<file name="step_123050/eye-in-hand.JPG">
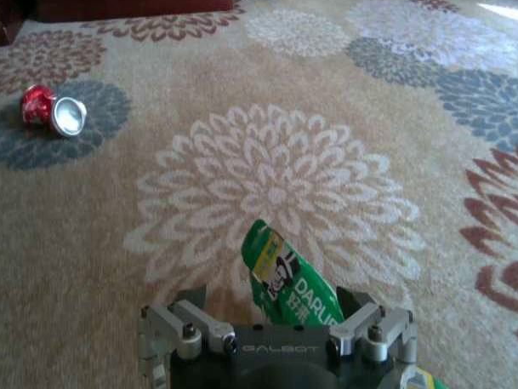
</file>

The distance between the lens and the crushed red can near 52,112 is 45.8 cm.
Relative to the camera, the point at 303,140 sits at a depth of 52.5 cm.
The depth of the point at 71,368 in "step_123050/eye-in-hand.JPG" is 27.2 cm.
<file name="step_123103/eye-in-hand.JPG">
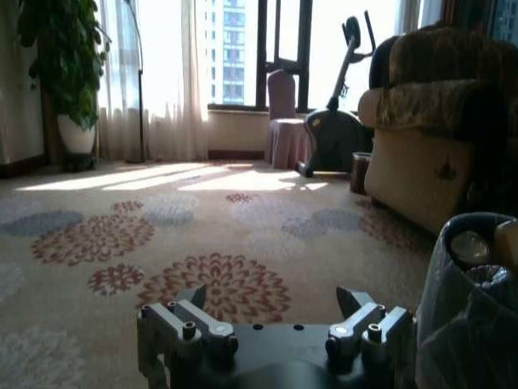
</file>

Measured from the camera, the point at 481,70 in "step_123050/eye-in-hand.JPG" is 77.4 cm away.
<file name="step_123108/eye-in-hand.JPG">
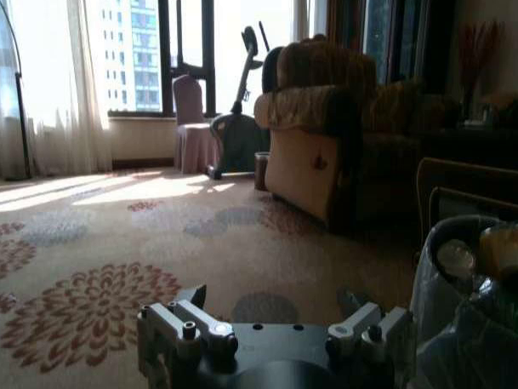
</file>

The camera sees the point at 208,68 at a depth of 393.8 cm.
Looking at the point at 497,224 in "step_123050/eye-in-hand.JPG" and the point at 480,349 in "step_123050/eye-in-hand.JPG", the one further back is the point at 497,224 in "step_123050/eye-in-hand.JPG".
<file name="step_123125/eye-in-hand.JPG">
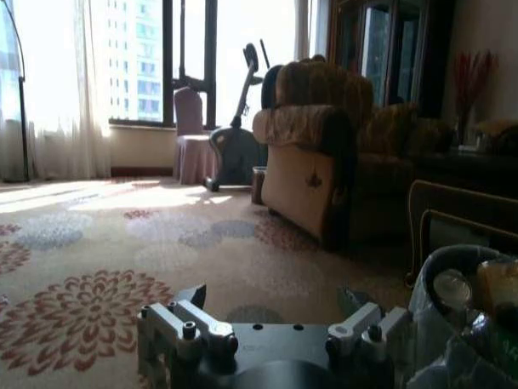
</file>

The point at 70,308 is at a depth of 103.1 cm.
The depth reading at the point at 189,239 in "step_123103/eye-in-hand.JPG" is 147.3 cm.
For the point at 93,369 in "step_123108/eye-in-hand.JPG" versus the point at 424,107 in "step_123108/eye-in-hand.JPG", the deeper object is the point at 424,107 in "step_123108/eye-in-hand.JPG".
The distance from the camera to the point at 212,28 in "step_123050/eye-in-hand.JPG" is 87.0 cm.
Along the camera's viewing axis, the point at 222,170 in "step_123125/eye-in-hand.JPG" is 321.3 cm out.
